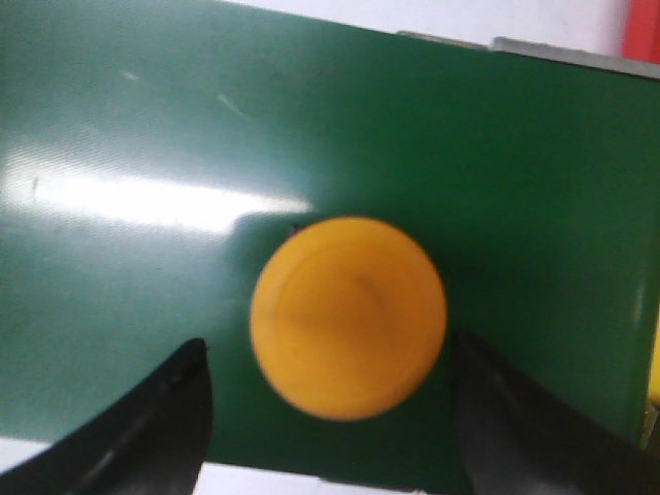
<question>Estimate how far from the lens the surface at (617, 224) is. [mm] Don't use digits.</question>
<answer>one hundred eighty millimetres</answer>
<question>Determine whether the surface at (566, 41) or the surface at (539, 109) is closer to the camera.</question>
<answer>the surface at (539, 109)</answer>
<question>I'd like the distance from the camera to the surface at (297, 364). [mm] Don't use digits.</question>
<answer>one hundred fourteen millimetres</answer>
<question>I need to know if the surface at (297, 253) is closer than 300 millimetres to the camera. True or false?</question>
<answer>true</answer>
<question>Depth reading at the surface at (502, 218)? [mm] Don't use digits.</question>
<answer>one hundred seventy-seven millimetres</answer>
